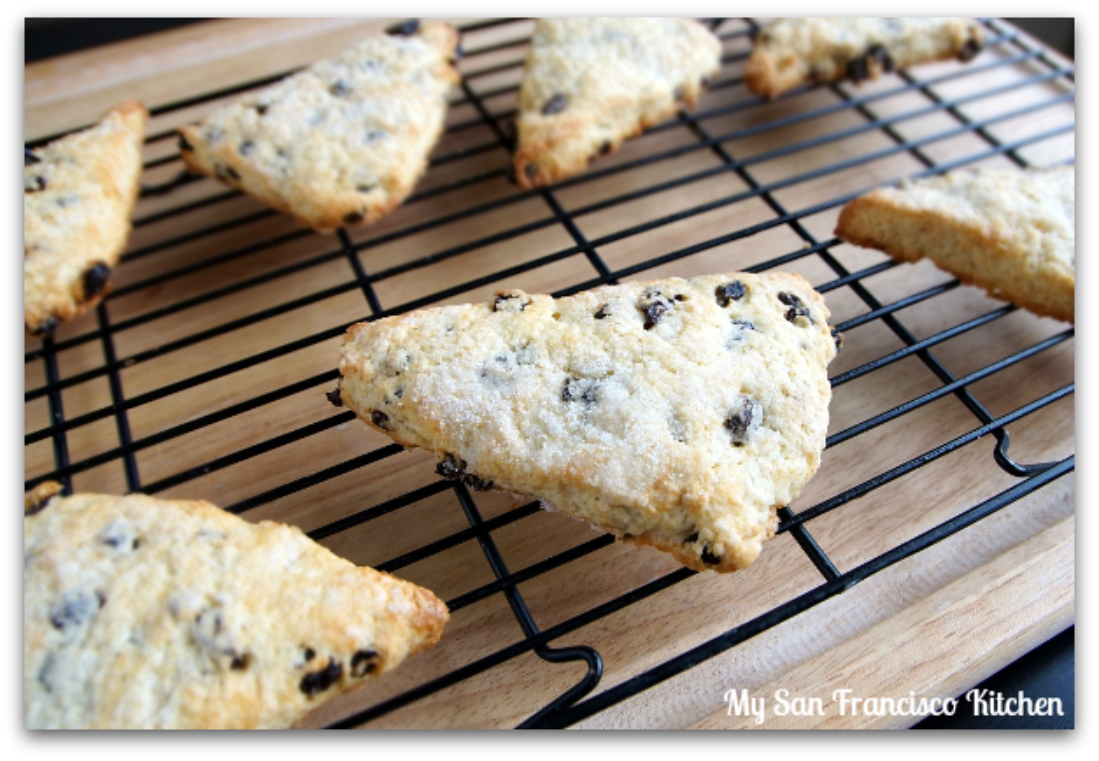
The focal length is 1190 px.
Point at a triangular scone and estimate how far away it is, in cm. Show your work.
Position in the image: (617, 404)
Opposite edges: (344, 379), (828, 418)
Size in the image = √((828 − 344)² + (418 − 379)²) = 486 px
Real size ≈ 8.8 cm
Depth = focal length × real size ÷ size in the image = 1190 × 8.8 ÷ 486 = 21.5 cm
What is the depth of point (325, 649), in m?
0.195
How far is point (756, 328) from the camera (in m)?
0.228
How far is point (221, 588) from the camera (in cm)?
19.8
